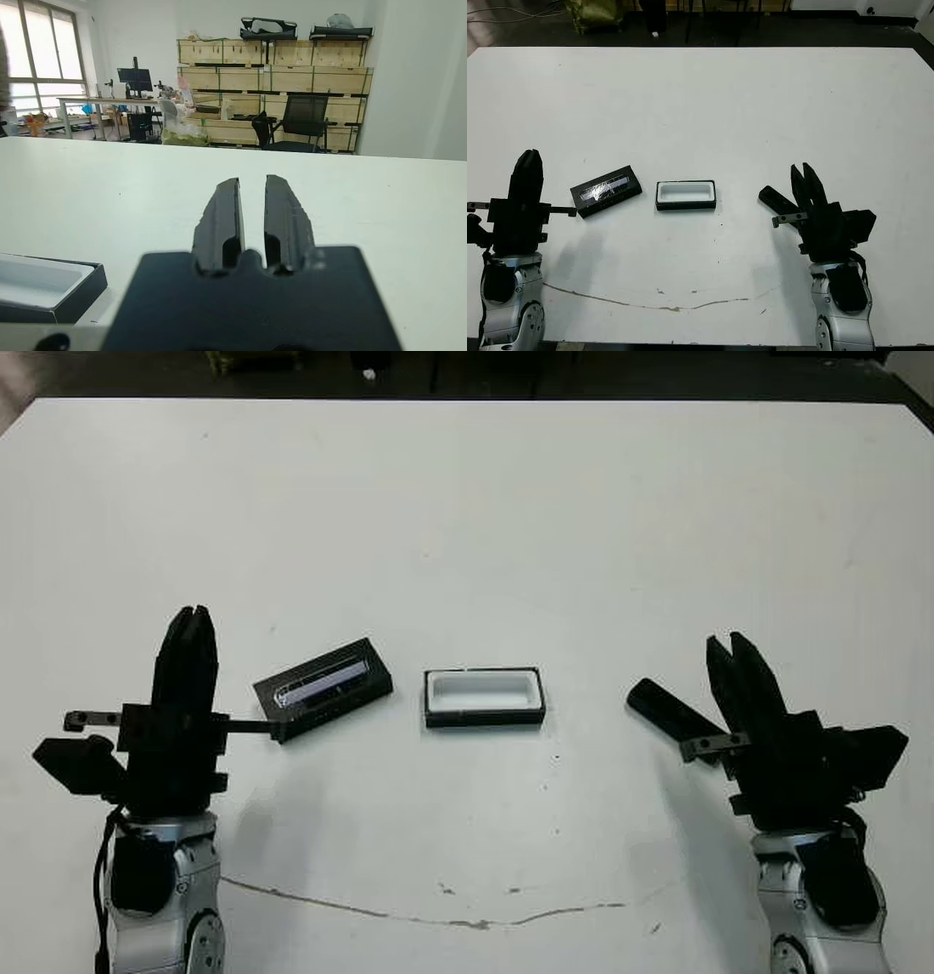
Estimate the distance between the camera and the box seen at (26, 286).
[A] 0.36 metres
[B] 0.64 metres
[C] 0.11 metres
[D] 0.20 metres
=> [D]
Would the spot at (443, 274) be more than 0.5 metres from the camera in this shot?
[A] Yes
[B] No
=> [B]
What distance is the spot at (280, 86) from the camera at?
[A] 11.43 metres
[B] 5.57 metres
[C] 2.71 metres
=> [C]
